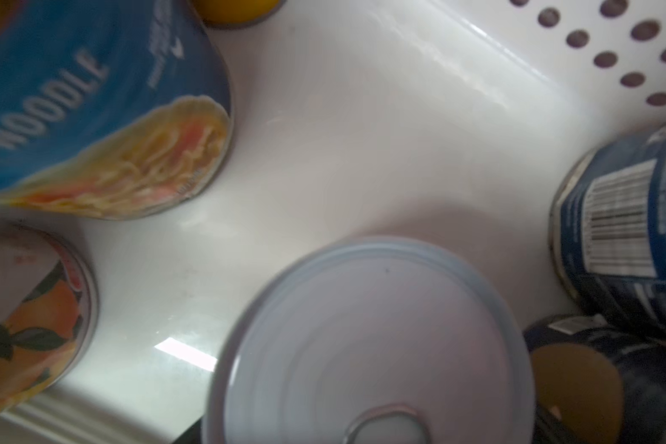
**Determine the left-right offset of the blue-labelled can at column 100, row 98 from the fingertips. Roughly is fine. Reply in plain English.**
The lateral shift required before the jaws line up with the blue-labelled can at column 100, row 98 is 56 mm left.

